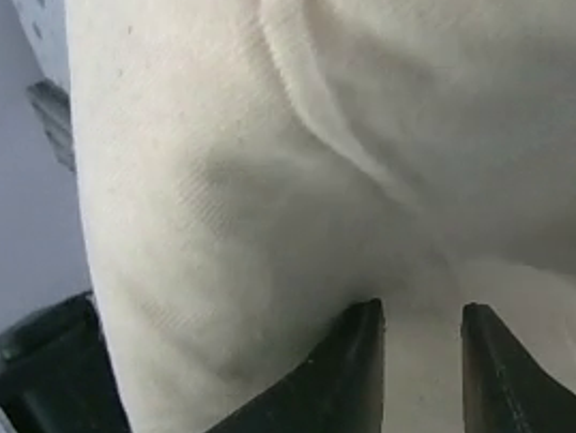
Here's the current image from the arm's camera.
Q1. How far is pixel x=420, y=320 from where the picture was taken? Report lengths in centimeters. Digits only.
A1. 15.8

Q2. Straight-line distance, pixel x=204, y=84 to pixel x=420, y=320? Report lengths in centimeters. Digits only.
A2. 6.7

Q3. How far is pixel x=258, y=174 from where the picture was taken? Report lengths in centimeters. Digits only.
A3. 12.2

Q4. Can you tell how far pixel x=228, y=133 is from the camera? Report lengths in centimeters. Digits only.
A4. 11.8

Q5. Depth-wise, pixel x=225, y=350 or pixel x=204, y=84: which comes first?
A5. pixel x=204, y=84

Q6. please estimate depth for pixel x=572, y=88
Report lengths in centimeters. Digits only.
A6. 11.7

